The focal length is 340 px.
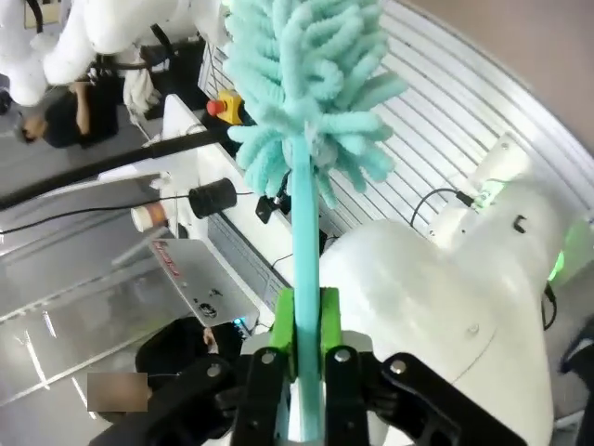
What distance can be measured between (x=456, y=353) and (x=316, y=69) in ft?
0.580

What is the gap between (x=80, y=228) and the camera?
280.2 centimetres

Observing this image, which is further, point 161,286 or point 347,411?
point 161,286

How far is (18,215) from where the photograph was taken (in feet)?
8.092

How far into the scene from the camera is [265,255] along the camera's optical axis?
0.825 metres

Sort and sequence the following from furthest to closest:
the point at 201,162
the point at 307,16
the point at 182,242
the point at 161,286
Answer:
1. the point at 161,286
2. the point at 182,242
3. the point at 201,162
4. the point at 307,16

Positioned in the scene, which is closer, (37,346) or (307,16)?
(307,16)

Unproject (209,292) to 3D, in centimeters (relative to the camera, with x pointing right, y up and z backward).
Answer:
(-24.4, -17.3, -89.8)

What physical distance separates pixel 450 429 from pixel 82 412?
280.8 cm

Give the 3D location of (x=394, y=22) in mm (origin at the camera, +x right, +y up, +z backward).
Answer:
(167, 354, -481)

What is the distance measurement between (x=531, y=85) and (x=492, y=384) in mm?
296

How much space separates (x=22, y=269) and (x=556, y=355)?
341.6 centimetres

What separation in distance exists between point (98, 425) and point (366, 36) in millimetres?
2814

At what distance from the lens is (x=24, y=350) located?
6.195 ft

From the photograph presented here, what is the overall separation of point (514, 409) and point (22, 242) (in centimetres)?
347.8

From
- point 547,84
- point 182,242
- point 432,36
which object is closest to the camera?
point 547,84

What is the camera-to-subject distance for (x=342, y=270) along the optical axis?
9.06 inches

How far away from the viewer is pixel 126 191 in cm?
330.4

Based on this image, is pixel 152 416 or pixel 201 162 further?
pixel 201 162

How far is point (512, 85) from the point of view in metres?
0.388

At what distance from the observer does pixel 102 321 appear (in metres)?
2.439

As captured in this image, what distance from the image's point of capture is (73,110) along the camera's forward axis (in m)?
2.061

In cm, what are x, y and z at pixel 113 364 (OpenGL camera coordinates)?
(-151.2, -111.0, -232.1)
